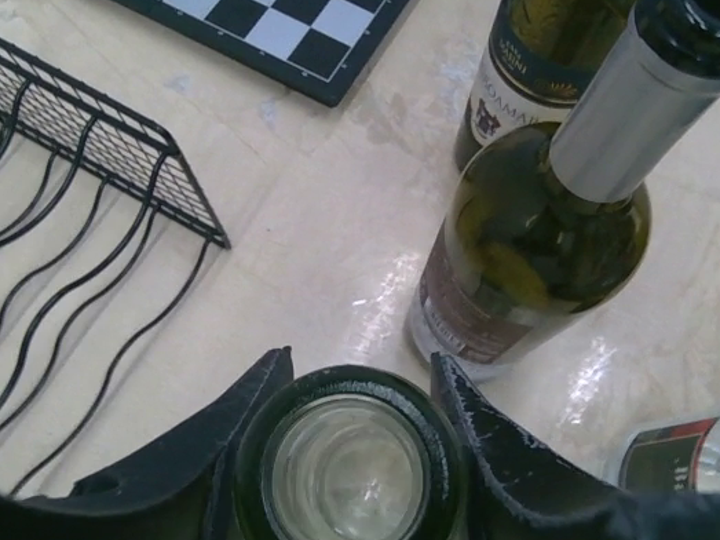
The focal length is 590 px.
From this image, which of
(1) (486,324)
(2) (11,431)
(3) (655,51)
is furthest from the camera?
(2) (11,431)

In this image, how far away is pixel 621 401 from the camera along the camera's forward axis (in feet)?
1.23

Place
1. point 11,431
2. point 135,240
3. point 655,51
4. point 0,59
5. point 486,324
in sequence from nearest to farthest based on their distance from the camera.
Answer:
1. point 655,51
2. point 486,324
3. point 0,59
4. point 11,431
5. point 135,240

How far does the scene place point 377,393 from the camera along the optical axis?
0.08 m

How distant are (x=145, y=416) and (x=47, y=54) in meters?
0.28

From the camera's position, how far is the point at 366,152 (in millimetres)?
432

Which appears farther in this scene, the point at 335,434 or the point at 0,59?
the point at 0,59

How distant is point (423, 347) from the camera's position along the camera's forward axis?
338 mm

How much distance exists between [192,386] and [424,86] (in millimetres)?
276

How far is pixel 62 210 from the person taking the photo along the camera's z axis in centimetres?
40.8

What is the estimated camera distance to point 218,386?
37.2 centimetres

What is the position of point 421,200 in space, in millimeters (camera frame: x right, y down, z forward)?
(45, -50, 420)

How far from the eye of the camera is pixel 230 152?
42.9 cm

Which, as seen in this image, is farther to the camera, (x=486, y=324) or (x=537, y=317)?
(x=486, y=324)

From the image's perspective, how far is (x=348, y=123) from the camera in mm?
440

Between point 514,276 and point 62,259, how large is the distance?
1.032 feet

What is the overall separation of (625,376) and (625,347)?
0.77 inches

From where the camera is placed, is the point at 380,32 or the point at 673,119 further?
the point at 380,32

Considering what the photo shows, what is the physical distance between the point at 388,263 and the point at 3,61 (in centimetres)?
24.3

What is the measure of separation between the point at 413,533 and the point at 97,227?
0.38 meters

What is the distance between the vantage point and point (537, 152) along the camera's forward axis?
189mm

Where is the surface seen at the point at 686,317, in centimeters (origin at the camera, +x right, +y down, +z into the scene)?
(22.7, 3.3, 39.7)

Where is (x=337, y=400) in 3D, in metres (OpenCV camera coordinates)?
(-0.003, 0.017, 0.080)
